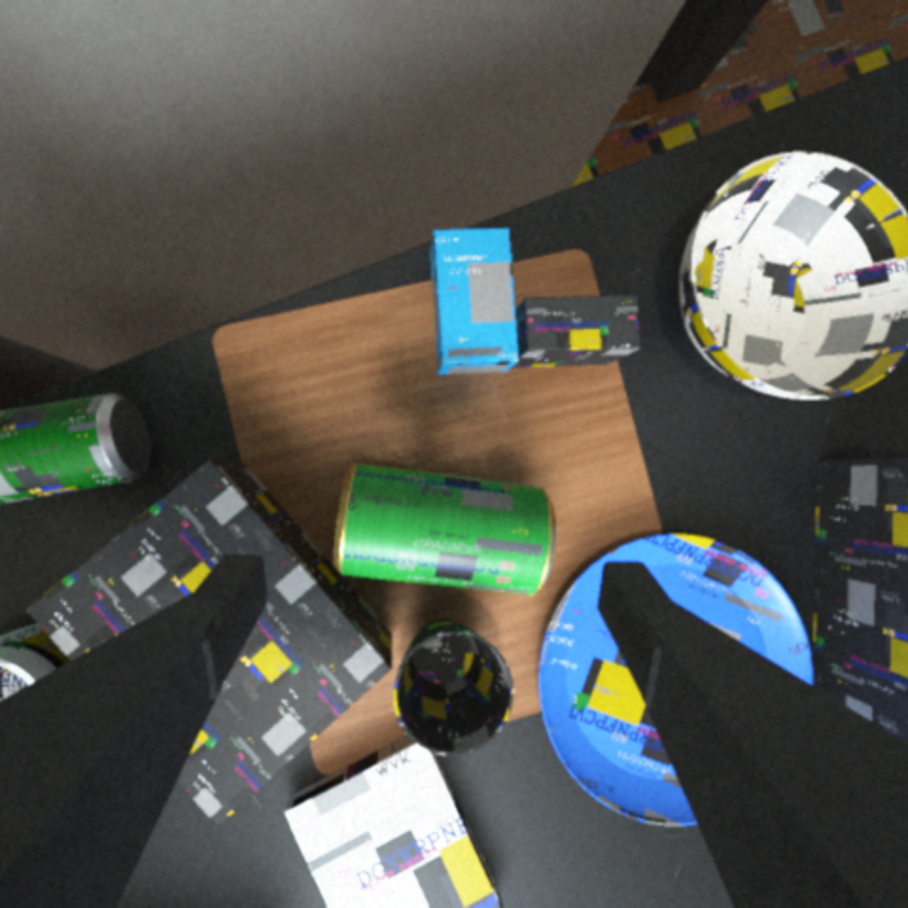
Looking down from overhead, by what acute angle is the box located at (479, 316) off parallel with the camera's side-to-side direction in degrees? 86 degrees
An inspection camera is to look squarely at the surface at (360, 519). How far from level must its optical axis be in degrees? 85 degrees
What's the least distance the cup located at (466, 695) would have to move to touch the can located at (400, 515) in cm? 2 centimeters
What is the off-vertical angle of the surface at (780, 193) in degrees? 27 degrees
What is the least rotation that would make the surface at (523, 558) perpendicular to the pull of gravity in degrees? 15 degrees
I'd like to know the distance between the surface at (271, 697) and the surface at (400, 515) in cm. 12 centimeters
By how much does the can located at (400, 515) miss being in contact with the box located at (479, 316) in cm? 7 centimeters
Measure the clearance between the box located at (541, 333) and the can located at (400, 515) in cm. 8 centimeters
